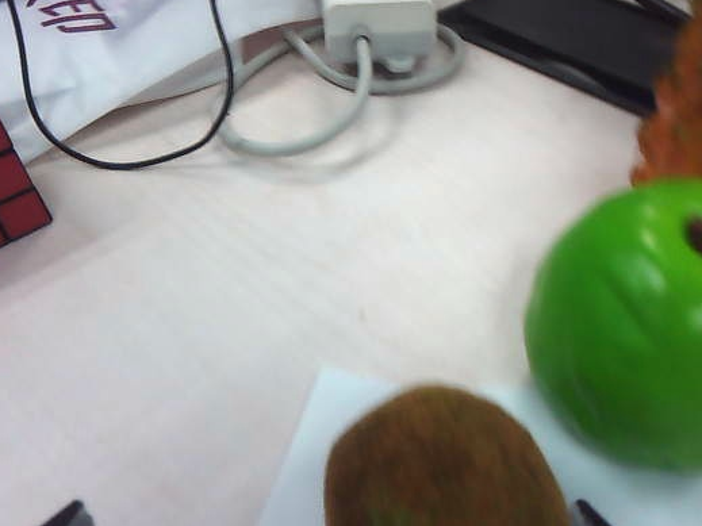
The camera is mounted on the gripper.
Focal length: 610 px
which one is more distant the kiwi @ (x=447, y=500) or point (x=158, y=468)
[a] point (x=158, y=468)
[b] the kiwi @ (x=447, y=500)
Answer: a
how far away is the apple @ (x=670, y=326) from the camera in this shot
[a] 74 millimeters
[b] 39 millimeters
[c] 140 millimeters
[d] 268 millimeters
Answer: c
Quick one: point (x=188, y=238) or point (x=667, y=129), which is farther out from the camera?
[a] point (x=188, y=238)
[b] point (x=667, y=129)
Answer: a
